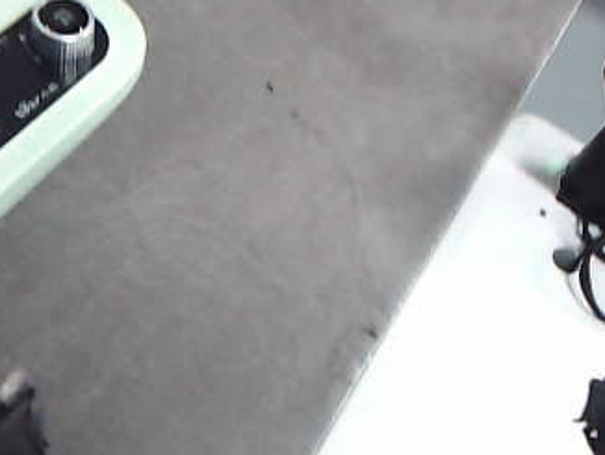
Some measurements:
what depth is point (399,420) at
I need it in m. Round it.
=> 0.49 m
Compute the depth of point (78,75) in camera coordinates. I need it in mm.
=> 466 mm
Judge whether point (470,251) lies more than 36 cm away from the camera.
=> yep
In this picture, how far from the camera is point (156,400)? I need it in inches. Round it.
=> 18 in
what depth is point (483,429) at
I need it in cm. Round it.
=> 50 cm
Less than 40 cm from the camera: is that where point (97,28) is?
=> nope
